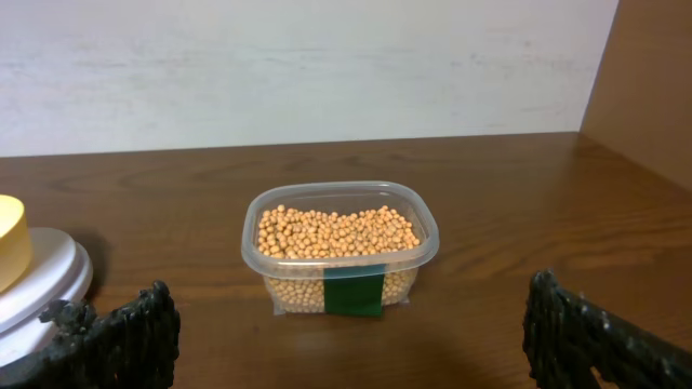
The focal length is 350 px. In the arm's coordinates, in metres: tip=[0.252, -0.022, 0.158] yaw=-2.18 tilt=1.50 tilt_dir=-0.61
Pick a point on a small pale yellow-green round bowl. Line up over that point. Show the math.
Small pale yellow-green round bowl: at (15, 242)
Going straight down, the gripper lands: below the picture
Error right in the picture ≈ -0.256 m
Error up in the picture ≈ 0.150 m
Picture right, in the arm's axes = (cos(yaw), sin(yaw)) = (cos(-2.18), sin(-2.18)) = (-0.572, -0.820)
Picture up, in the arm's axes = (-sin(yaw), cos(yaw)) = (0.820, -0.572)
Move = error right × picture right + error up × picture up = -0.256 × (-0.572, -0.820) + 0.150 × (0.820, -0.572) = (0.269, 0.124) m
Goal = tip + move = (0.252, -0.022) + (0.269, 0.124) = (0.521, 0.102) m
Length of the move = √(0.269² + 0.124²) = 0.296 m
Lined up already (within 0.02 m)? 0.296 ≥ 0.02, so no
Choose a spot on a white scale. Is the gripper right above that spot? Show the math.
White scale: at (56, 277)
Going straight down, the gripper lands: below the picture
Error right in the picture ≈ -0.238 m
Error up in the picture ≈ 0.149 m
Picture right, in the arm's axes = (cos(yaw), sin(yaw)) = (cos(-2.18), sin(-2.18)) = (-0.572, -0.820)
Picture up, in the arm's axes = (-sin(yaw), cos(yaw)) = (0.820, -0.572)
Move = error right × picture right + error up × picture up = -0.238 × (-0.572, -0.820) + 0.149 × (0.820, -0.572) = (0.258, 0.110) m
Goal = tip + move = (0.252, -0.022) + (0.258, 0.110) = (0.510, 0.088) m
Length of the move = √(0.258² + 0.110²) = 0.280 m
Lined up (within 0.02 m)? 0.280 ≥ 0.02, so no
